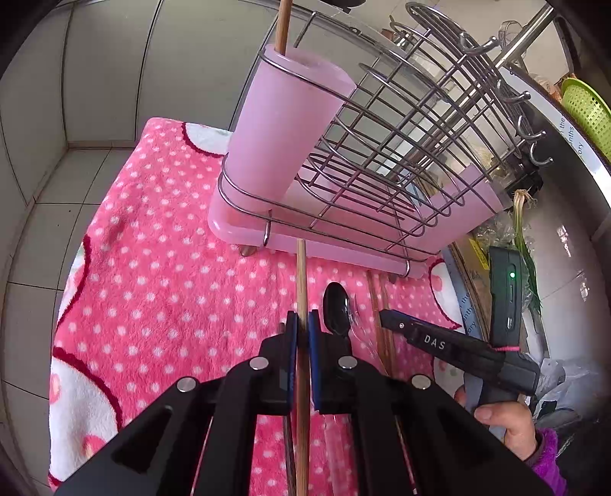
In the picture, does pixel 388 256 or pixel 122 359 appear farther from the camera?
pixel 388 256

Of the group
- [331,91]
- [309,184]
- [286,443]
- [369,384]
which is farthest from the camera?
[309,184]

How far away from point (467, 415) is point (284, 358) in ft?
0.23

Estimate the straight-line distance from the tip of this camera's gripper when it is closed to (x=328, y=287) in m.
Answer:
0.10

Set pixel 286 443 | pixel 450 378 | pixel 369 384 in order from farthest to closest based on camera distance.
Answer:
pixel 450 378 → pixel 286 443 → pixel 369 384

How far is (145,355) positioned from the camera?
0.13 m

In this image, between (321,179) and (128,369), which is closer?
(128,369)

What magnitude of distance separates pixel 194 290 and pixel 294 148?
13.2cm

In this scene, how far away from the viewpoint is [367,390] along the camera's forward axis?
6.5 centimetres

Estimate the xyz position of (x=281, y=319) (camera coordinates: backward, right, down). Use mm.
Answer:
(-199, -19, 52)

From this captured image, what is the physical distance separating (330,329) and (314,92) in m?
0.19

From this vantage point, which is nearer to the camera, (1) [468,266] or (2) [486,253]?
(1) [468,266]

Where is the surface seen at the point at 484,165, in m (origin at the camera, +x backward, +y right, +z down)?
(-0.381, 0.407, -0.210)

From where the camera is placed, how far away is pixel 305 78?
0.09 m

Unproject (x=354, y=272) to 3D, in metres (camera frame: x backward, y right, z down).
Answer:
(-0.268, 0.059, 0.016)

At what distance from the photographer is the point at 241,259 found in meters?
0.21

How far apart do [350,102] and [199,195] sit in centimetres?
17.5

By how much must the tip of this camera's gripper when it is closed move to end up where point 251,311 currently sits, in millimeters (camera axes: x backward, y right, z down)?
(-60, -43, 9)

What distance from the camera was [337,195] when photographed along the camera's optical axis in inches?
6.91

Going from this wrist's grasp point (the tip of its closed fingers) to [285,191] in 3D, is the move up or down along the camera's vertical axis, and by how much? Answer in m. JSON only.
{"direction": "up", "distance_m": 0.089}

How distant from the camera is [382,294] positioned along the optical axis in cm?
27.2

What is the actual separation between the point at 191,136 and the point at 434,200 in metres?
0.30

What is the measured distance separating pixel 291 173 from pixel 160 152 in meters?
0.17

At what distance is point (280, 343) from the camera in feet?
0.31

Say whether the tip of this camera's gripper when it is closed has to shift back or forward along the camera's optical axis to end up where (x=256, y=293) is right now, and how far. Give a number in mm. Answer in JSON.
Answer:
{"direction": "forward", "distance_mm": 70}

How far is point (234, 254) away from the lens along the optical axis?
21.1 cm

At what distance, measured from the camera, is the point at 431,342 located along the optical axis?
154mm
